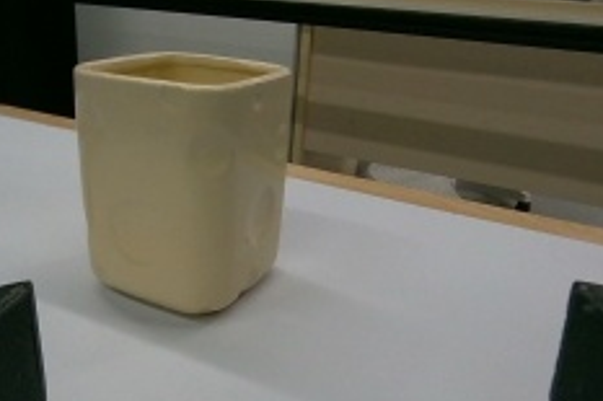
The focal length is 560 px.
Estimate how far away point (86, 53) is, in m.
1.658
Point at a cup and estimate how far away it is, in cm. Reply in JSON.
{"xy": [179, 179], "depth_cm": 23.2}
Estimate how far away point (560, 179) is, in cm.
127.9
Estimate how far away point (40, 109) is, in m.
1.645
